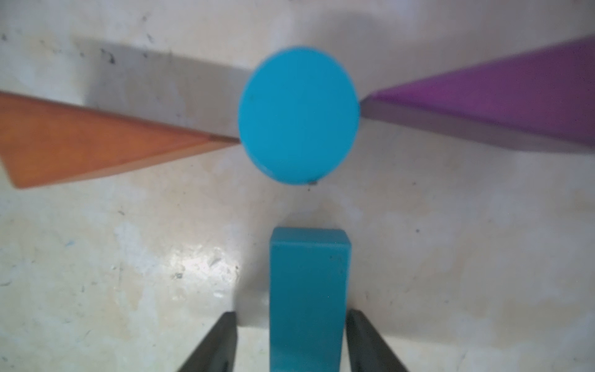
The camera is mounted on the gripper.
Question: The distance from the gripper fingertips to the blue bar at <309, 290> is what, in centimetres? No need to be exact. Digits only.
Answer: 3

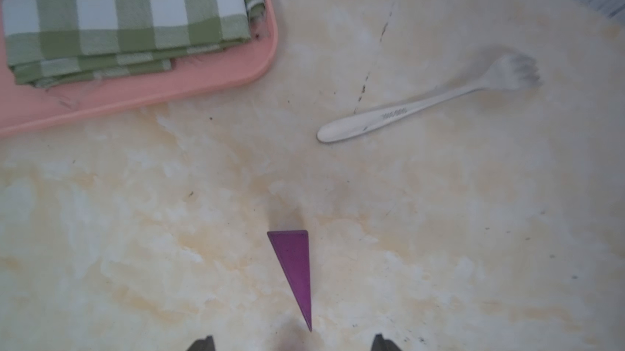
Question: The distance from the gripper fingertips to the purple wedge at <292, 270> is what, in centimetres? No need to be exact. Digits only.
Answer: 6

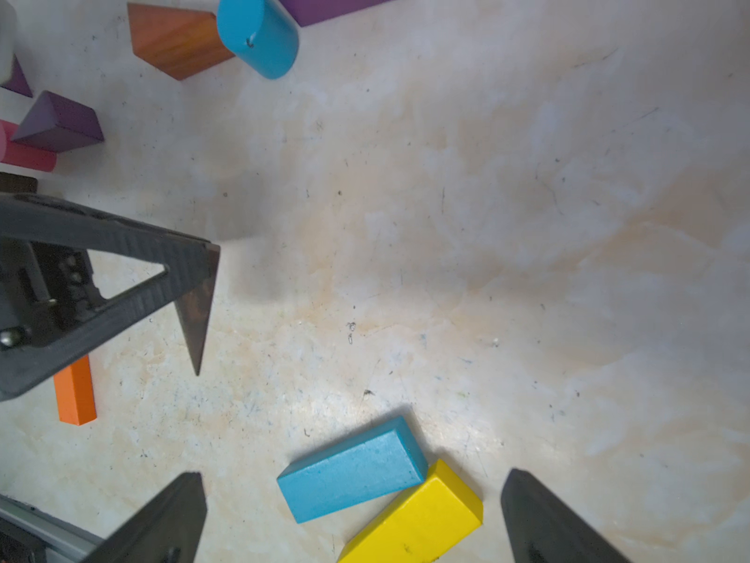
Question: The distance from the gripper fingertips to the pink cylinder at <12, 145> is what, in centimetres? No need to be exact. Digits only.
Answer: 33

